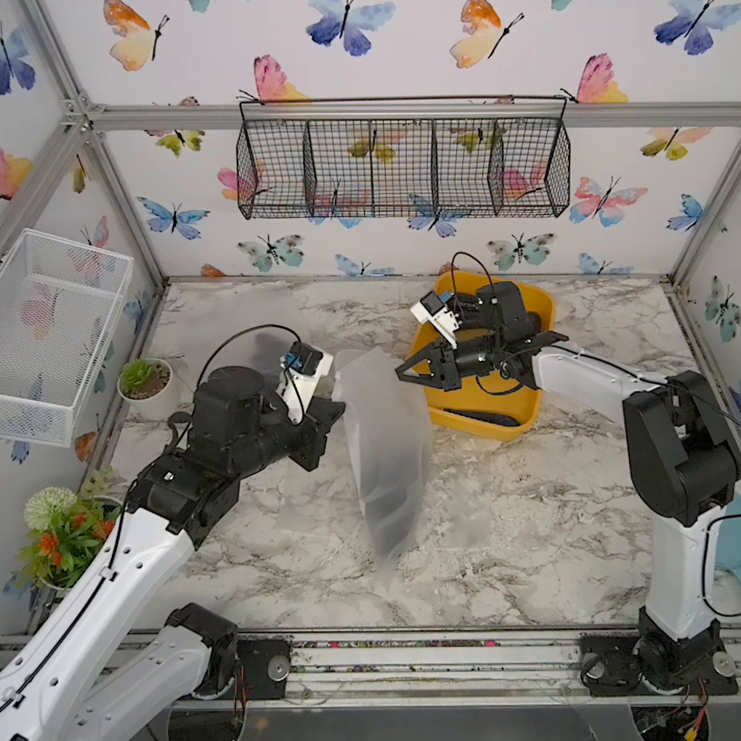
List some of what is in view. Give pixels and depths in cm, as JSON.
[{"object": "eggplant in tray front", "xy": [507, 421], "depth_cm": 96.1}, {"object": "small white potted succulent", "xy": [142, 384], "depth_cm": 94.7}, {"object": "aluminium front rail", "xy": [521, 670], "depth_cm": 76.4}]
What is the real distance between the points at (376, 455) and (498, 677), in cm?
34.1
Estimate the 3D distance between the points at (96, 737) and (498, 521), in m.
0.601
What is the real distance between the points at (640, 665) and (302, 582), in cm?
48.2
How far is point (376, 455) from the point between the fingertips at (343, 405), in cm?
9.9
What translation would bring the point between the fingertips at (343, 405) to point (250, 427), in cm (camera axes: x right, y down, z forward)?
-8.3, 0.1, -16.5
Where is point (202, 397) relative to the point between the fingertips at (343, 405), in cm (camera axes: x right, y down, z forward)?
-12.1, -3.5, -20.3
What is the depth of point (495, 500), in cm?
91.0
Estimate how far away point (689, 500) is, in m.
0.531
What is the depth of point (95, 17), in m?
0.842
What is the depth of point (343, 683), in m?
0.746
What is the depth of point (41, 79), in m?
0.868
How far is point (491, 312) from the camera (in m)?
0.797
